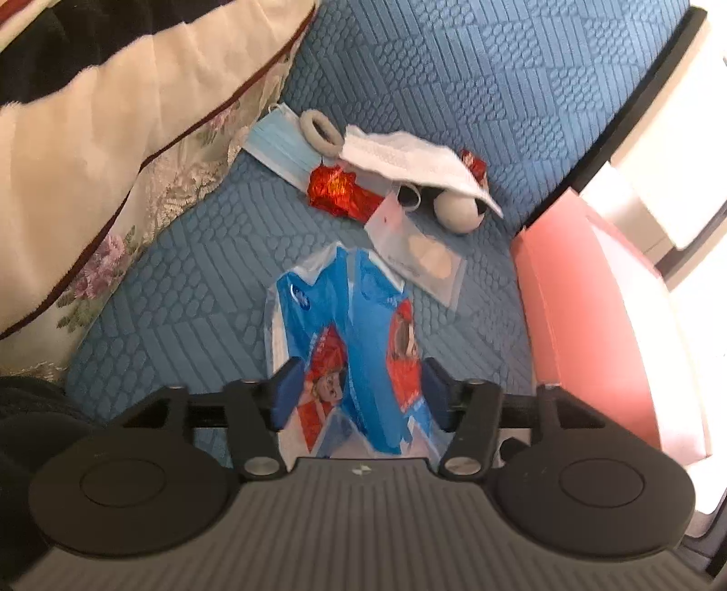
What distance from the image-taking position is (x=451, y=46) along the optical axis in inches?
11.14

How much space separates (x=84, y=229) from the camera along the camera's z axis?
0.369 feet

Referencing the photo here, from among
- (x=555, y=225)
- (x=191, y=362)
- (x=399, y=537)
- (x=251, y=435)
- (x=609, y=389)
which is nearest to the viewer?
(x=399, y=537)

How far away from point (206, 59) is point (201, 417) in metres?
0.20

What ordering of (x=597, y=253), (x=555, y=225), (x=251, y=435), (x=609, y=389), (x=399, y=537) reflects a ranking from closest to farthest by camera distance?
(x=399, y=537)
(x=251, y=435)
(x=609, y=389)
(x=597, y=253)
(x=555, y=225)

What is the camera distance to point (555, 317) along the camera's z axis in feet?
1.04

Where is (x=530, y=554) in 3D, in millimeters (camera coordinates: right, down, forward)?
(25, 41, 35)

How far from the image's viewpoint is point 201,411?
8.4cm

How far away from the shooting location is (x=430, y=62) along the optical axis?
0.30 metres

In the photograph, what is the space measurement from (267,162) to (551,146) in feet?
1.06

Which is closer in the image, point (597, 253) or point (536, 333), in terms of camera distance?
point (597, 253)

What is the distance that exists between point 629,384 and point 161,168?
0.39 m

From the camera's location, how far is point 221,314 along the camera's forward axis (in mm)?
210

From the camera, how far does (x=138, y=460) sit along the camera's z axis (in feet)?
0.17

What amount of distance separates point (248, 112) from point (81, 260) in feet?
0.70

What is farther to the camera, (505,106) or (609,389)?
(505,106)

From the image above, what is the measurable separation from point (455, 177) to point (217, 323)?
269mm

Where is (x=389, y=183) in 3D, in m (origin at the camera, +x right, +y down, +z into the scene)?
(0.026, -0.113, 0.357)

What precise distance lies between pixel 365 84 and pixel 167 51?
9.73 inches

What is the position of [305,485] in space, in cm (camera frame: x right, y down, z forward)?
(-1.1, 3.7, 5.5)

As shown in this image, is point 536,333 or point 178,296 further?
point 536,333

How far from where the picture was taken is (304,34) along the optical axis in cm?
27.7

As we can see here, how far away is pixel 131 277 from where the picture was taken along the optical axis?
19.1 cm
